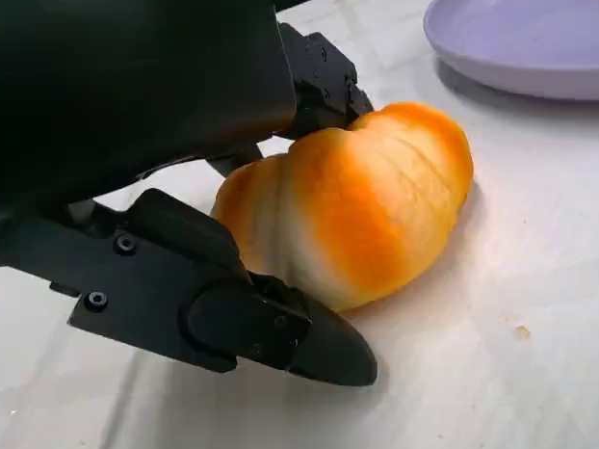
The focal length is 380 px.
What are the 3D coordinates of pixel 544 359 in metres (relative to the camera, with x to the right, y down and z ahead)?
(0.074, 0.041, 0.113)

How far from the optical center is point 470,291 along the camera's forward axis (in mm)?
137

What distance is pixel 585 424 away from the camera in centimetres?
9.9

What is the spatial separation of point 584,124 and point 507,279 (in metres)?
0.099

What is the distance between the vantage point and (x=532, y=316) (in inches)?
4.84

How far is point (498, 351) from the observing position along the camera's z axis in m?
0.119

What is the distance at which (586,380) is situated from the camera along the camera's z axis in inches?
4.17

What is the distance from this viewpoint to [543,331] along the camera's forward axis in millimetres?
118

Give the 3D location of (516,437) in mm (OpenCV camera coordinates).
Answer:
(59, 59, 102)

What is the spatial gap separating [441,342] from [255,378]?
2.74 inches

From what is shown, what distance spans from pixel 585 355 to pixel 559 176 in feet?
0.264

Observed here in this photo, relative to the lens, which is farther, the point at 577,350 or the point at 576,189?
the point at 576,189

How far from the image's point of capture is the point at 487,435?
0.344ft

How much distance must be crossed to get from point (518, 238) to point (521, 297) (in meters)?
0.027

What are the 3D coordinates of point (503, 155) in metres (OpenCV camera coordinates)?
(0.097, -0.033, 0.179)

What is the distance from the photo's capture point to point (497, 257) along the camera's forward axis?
142mm

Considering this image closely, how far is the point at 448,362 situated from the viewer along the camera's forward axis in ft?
0.402

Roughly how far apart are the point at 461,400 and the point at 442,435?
1.2 centimetres

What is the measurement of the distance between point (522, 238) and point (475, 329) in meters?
0.044
